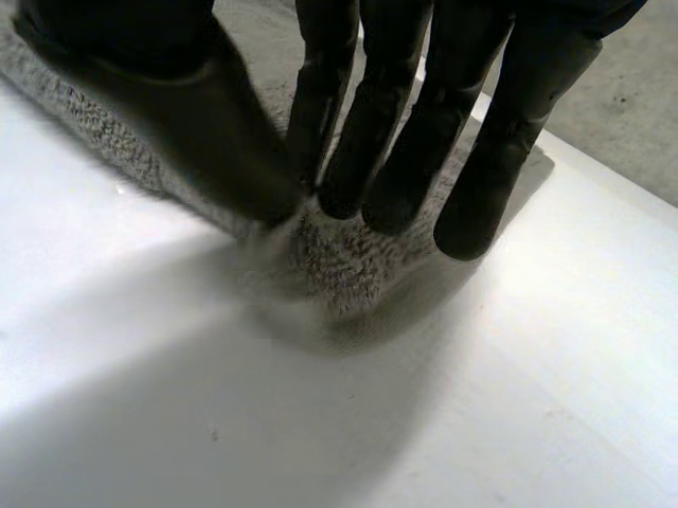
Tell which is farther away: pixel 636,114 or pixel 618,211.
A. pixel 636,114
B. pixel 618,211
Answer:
A
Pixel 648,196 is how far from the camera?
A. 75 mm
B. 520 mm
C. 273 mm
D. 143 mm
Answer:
B
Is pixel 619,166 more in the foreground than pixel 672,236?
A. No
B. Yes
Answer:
A
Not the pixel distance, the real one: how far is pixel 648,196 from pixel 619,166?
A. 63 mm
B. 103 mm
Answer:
A
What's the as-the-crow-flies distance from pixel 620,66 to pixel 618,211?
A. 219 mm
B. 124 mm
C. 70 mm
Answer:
A
